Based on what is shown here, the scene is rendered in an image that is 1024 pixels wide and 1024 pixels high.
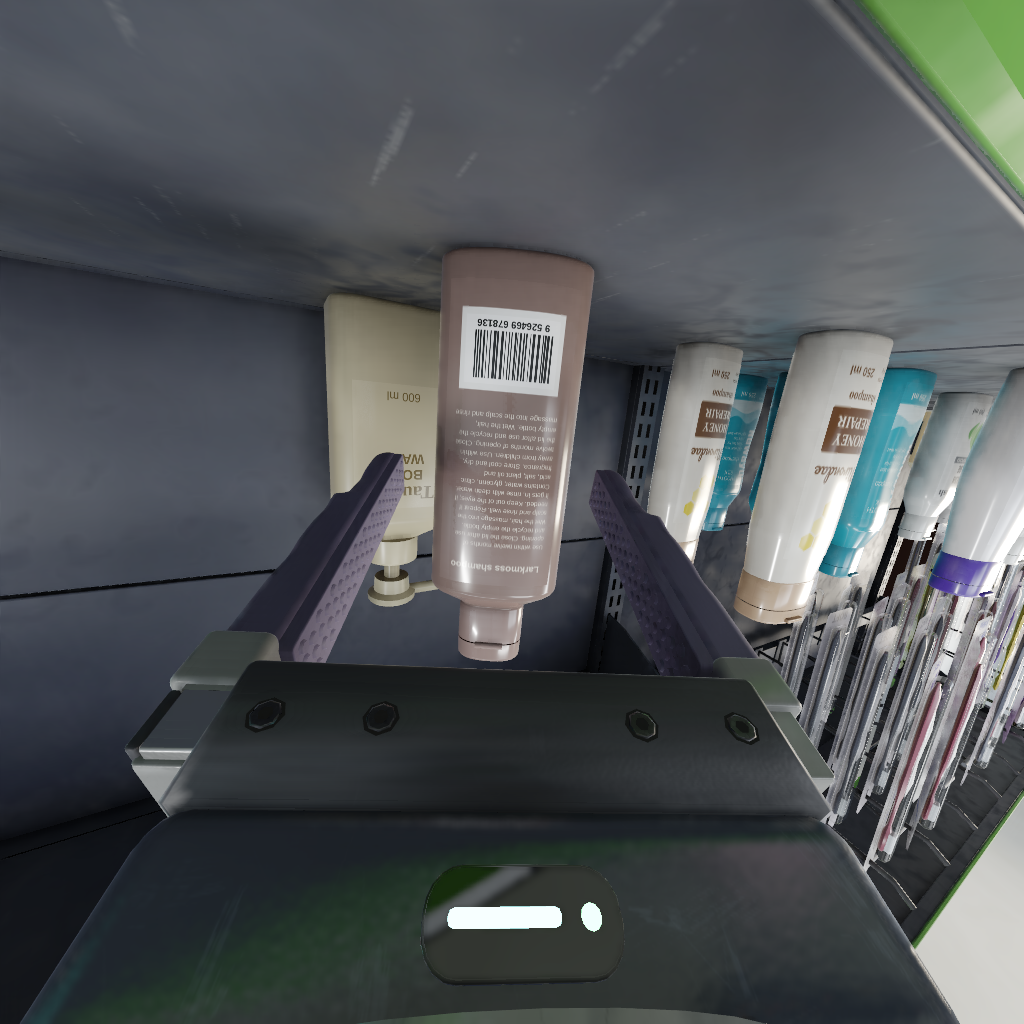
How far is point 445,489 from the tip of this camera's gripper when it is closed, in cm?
2.6

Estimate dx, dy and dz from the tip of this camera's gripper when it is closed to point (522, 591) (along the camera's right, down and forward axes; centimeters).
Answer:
(1.0, 5.2, 1.7)

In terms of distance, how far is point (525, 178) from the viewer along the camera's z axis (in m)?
0.10

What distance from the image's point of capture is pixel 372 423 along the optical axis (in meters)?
0.26

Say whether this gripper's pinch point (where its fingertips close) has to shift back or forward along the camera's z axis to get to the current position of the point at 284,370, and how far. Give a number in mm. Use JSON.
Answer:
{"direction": "forward", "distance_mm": 131}

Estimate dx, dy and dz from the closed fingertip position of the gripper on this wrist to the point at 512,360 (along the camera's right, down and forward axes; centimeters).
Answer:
(0.5, -4.7, -1.1)

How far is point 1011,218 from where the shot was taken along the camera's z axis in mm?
101

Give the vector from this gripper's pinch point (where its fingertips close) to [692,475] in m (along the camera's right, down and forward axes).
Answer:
(0.148, -0.015, 0.139)

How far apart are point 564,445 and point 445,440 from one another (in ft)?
0.17

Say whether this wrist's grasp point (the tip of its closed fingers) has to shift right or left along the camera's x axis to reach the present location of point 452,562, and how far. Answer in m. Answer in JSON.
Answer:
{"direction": "left", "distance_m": 0.023}

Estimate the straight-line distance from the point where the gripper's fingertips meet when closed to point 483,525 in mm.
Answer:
22

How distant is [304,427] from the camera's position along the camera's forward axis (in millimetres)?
315

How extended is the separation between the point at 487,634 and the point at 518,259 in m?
0.17

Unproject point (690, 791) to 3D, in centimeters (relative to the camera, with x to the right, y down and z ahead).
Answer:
(2.3, 3.5, 4.9)

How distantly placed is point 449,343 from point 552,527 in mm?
91

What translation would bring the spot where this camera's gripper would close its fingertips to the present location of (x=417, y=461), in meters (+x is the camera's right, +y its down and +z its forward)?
(-0.062, -0.022, 0.109)

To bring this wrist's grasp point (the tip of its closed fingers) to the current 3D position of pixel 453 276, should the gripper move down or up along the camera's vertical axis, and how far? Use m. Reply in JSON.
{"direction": "up", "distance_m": 0.079}

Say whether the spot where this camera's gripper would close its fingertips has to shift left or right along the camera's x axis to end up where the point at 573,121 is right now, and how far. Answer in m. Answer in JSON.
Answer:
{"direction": "right", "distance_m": 0.018}

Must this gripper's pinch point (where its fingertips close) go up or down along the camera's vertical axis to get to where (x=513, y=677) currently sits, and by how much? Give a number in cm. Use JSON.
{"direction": "down", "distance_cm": 4.0}

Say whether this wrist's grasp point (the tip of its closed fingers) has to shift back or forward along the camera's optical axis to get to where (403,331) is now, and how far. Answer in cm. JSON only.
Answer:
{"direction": "forward", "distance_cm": 8.2}
